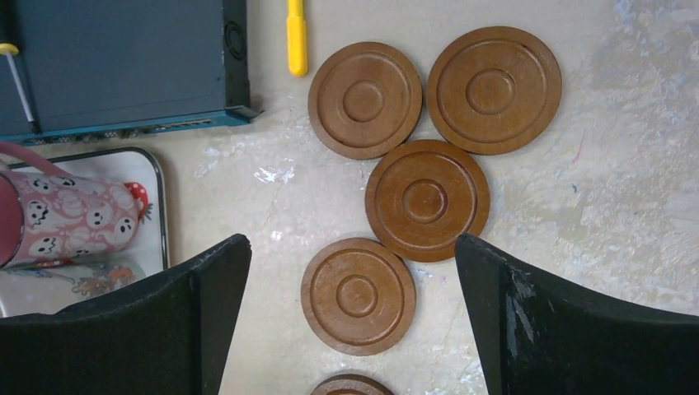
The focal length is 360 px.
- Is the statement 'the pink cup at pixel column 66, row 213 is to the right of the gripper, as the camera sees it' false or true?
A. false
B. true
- A
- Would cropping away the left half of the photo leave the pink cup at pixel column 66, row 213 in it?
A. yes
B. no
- B
